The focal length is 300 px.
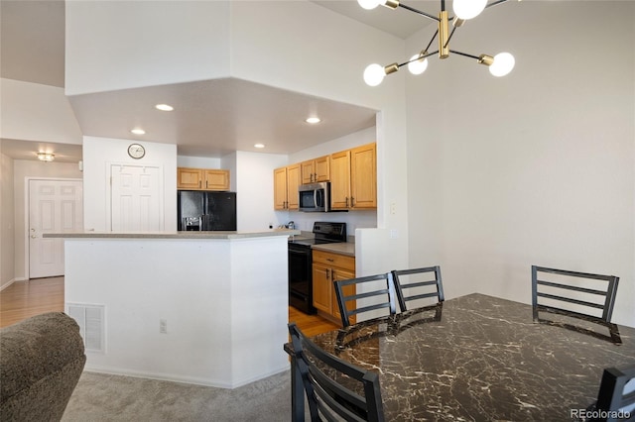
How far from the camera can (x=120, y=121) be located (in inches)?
128

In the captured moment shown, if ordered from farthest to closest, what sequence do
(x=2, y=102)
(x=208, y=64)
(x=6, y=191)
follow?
(x=6, y=191) > (x=2, y=102) > (x=208, y=64)

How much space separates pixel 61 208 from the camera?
619cm

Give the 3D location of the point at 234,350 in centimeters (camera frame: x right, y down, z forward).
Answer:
(-64, 107, 232)

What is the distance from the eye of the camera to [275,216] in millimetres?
5426

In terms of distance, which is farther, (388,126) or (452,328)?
(388,126)

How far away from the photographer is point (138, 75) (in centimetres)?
235

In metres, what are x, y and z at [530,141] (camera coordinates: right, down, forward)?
(1.62, -0.53, 2.29)

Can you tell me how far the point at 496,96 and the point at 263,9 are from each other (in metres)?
2.01

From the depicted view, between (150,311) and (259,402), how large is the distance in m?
1.13

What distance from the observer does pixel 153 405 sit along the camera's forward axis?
208cm

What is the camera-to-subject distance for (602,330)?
4.58 ft

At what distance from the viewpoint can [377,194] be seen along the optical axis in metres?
3.21

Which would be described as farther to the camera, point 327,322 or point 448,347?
point 327,322

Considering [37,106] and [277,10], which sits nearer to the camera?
[277,10]

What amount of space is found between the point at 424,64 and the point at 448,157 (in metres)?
1.37

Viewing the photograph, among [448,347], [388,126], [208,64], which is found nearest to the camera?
[448,347]

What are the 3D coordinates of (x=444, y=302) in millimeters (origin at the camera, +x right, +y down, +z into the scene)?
(773, 561, 1839)

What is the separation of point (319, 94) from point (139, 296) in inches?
89.6

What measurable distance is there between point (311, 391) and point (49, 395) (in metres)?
0.74

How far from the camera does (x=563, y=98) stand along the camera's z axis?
2.10 m

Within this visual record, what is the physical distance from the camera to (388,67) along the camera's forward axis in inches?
64.4

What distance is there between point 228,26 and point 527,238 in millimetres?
2752
